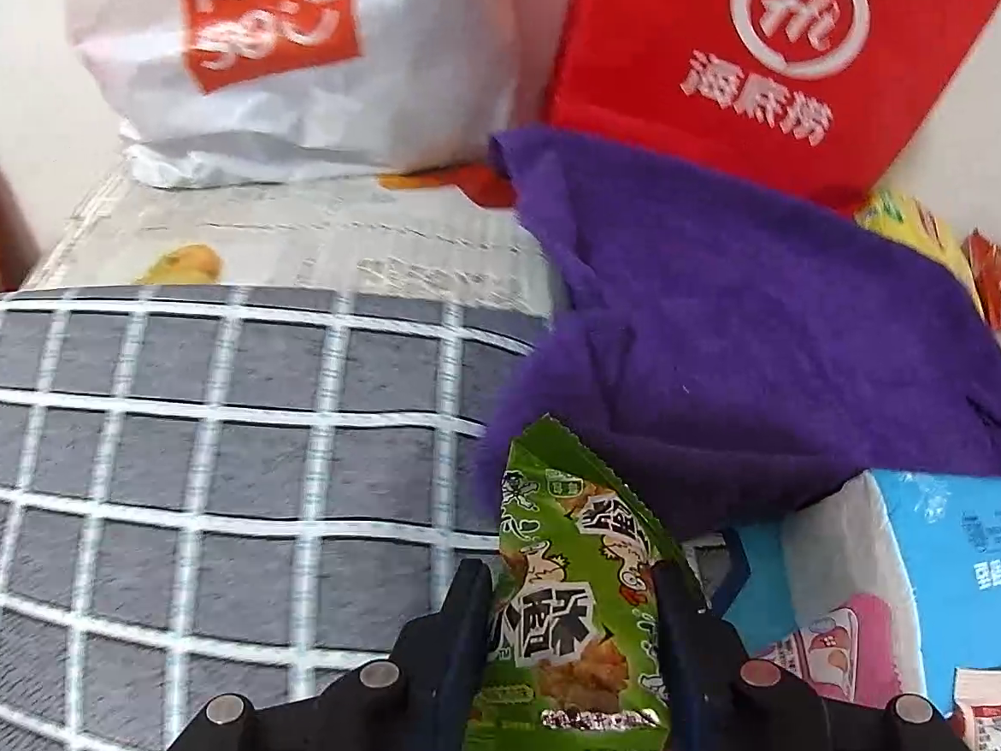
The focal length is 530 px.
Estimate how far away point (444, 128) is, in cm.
23.9
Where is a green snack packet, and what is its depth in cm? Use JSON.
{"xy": [574, 690], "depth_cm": 8.5}
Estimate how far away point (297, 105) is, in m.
0.192
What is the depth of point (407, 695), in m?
0.071
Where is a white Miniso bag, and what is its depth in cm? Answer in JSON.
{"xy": [388, 30], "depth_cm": 16.8}
